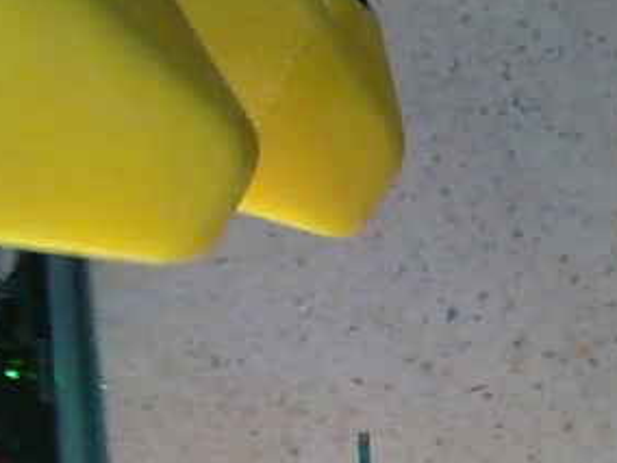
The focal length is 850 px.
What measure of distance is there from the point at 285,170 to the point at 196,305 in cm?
24.6

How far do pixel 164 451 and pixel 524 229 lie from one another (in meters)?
0.188

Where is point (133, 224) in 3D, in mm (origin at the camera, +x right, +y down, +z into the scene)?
(-15, 0, 78)

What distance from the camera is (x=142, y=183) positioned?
77mm

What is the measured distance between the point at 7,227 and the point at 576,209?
163mm

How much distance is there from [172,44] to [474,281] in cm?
16.6

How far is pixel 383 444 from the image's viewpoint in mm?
238

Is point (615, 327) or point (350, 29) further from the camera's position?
point (615, 327)

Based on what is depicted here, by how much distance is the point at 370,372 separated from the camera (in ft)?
0.830

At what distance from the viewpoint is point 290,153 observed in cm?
11.6

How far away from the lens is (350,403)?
256 mm

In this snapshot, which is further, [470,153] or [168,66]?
[470,153]

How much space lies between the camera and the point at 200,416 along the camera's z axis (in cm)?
32.6

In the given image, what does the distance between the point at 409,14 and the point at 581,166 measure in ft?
0.347

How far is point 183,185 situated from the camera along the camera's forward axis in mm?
78

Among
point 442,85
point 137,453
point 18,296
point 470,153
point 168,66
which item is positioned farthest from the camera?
point 18,296

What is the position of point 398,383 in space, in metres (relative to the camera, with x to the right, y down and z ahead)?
(0.026, 0.044, 0.241)

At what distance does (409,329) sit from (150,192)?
6.96 inches

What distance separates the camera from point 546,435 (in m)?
0.194

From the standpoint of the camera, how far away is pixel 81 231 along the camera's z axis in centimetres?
7.7

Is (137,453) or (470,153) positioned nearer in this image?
(470,153)

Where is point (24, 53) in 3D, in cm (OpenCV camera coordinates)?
(-2.2, -1.4, 7.0)

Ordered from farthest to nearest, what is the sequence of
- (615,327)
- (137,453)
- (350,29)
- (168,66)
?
(137,453)
(615,327)
(350,29)
(168,66)
